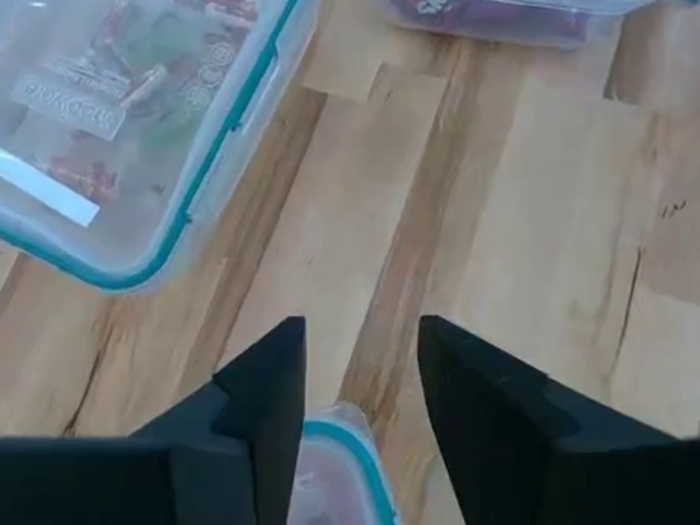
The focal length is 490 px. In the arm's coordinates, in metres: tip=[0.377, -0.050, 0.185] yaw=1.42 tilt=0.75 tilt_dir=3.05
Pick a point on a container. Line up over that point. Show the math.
Container: at (569, 8)
Spot straight below the gripper: (359, 413)
Gap right in the image ≈ 0.108 m
Gap up in the image ≈ 0.182 m
Image right, in the arm's axes = (cos(yaw), sin(yaw)) = (cos(1.42), sin(1.42)) = (0.150, 0.989)
Image up, in the arm's axes = (-sin(yaw), cos(yaw)) = (-0.989, 0.150)
Move = gap right × image right + gap up × image up = 0.108 × (0.150, 0.989) + 0.182 × (-0.989, 0.150) = (-0.164, 0.134) m
New position = tip + move = (0.377, -0.050) + (-0.164, 0.134) = (0.213, 0.084) m
Distance to move = √((-0.164)² + 0.134²) = 0.212 m
Lined up to begin with (within 0.02 m)? 0.212 ≥ 0.02, so no
